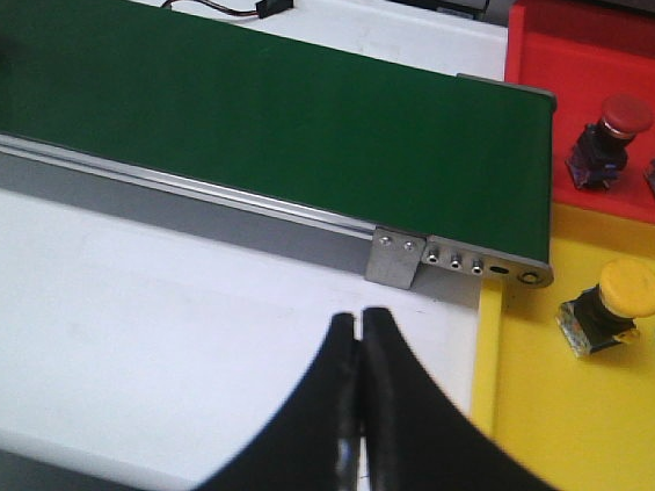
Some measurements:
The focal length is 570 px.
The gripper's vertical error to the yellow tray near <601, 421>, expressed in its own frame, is 7 inches down.
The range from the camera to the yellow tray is 14 inches.
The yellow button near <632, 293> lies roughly 11 inches from the fingertips.
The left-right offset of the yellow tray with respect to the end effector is 6 inches to the right.
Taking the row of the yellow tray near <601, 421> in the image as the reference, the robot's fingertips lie above it.
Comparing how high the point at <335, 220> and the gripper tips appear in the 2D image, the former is higher.
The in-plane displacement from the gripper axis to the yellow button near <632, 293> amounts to 6 inches to the right and 4 inches down.
